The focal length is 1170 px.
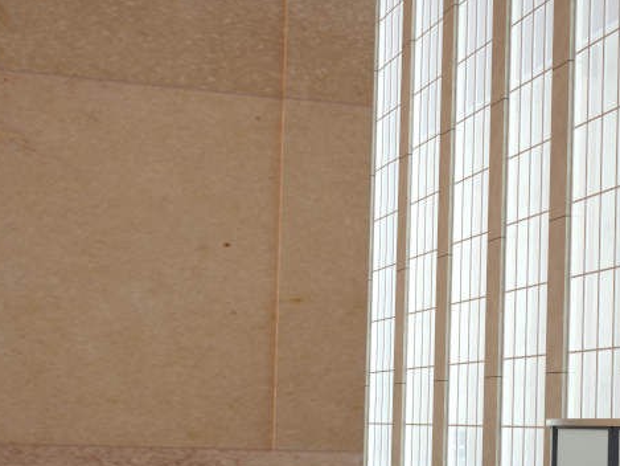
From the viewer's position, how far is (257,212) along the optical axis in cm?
691

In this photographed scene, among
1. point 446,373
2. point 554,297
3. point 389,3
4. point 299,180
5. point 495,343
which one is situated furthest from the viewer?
point 389,3

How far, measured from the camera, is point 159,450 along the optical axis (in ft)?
21.3

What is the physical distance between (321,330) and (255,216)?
77 cm

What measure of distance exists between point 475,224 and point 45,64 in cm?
2565

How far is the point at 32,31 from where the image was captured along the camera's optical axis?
669 cm

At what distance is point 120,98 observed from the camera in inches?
267

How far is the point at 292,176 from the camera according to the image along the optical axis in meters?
6.97

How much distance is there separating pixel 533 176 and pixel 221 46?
22436 mm

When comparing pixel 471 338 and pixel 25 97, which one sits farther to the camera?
pixel 471 338

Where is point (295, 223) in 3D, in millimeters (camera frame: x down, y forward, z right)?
(-54, 6933, -86)

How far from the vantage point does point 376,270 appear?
127ft

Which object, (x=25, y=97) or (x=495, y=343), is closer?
(x=25, y=97)

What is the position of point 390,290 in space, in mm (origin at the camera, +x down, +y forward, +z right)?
(1839, 37398, 2564)

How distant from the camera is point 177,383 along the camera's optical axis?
662 cm

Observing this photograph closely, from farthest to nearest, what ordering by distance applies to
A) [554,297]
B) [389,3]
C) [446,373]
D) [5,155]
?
[389,3], [446,373], [554,297], [5,155]

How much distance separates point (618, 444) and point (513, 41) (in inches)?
760

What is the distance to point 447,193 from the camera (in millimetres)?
33263

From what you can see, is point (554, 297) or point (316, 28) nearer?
point (316, 28)

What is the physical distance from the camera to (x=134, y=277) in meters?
6.64

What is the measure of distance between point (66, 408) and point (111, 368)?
13.2 inches

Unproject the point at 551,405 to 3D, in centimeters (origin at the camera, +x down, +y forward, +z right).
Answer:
(390, 2636, 548)

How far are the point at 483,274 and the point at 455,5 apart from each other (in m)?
8.01
